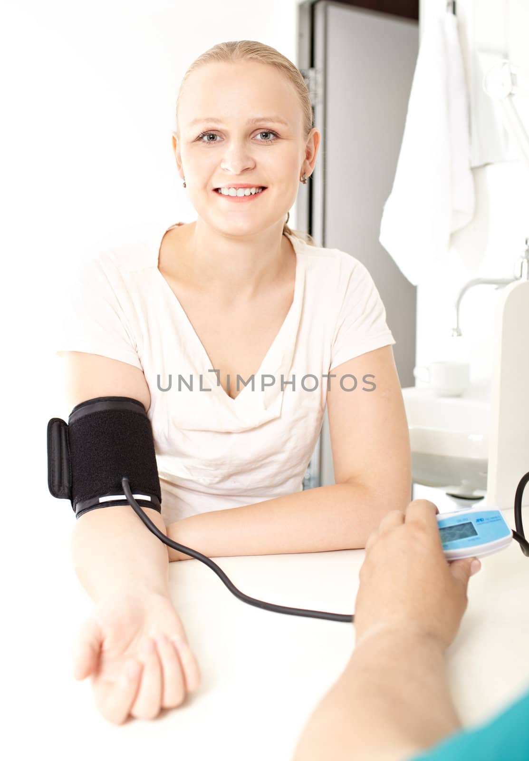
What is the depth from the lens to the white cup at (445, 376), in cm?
178.9
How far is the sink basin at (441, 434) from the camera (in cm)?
161.5
